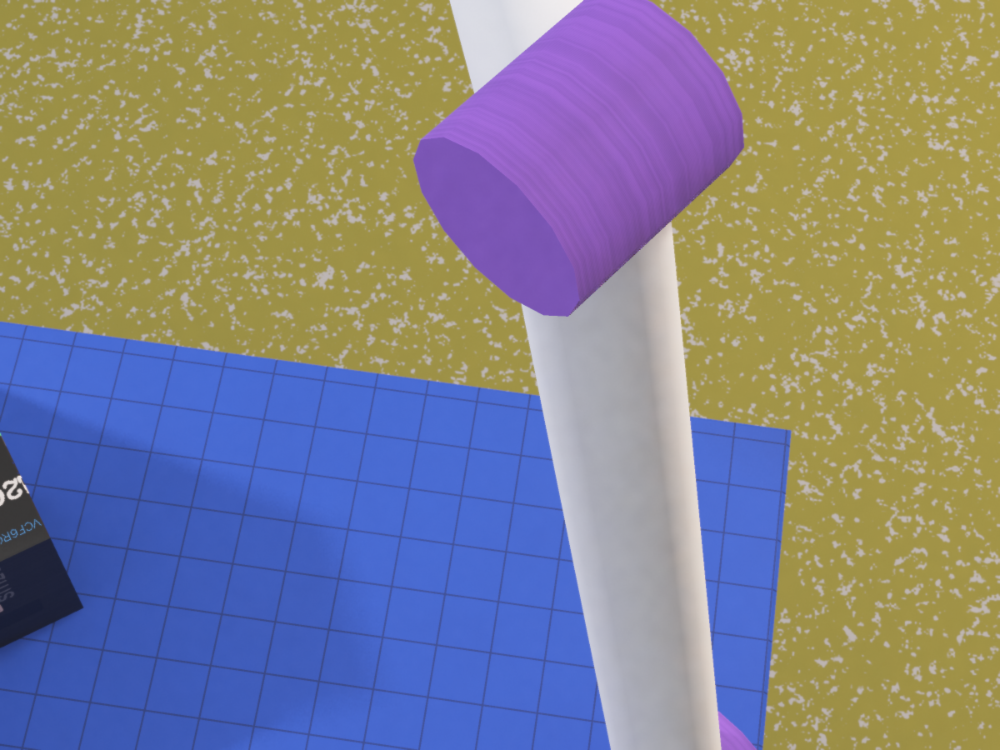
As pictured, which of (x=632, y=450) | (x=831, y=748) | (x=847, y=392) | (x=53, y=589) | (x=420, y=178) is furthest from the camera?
(x=847, y=392)

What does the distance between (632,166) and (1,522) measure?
1.736 ft

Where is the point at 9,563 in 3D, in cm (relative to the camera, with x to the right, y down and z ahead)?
(-22.2, 8.6, 93.3)

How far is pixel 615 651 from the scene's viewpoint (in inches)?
27.43

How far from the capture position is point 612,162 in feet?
1.590

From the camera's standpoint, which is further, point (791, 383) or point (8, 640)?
point (791, 383)

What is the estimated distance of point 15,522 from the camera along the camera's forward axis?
93.5 cm

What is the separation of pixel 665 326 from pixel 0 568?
1.572 feet

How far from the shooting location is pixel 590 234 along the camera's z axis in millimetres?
484

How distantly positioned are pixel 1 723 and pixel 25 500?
123 millimetres

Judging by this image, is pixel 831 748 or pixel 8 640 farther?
pixel 831 748

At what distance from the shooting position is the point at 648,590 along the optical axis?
25.82 inches

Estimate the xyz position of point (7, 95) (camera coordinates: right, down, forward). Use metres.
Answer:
(-0.469, -0.266, 1.963)

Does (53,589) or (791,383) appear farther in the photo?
(791,383)

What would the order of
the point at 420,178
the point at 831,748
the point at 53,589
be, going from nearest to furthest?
the point at 420,178 → the point at 53,589 → the point at 831,748

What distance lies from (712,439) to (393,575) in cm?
17.9

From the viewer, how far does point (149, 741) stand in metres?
0.987

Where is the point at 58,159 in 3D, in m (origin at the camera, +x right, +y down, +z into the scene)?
(-0.414, -0.202, 1.933)

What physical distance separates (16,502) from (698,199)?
108.9 cm

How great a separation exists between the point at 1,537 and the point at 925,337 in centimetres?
112.0

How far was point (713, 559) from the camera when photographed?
103.3 cm

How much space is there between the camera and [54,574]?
967mm

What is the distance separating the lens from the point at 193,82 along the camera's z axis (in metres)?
1.973
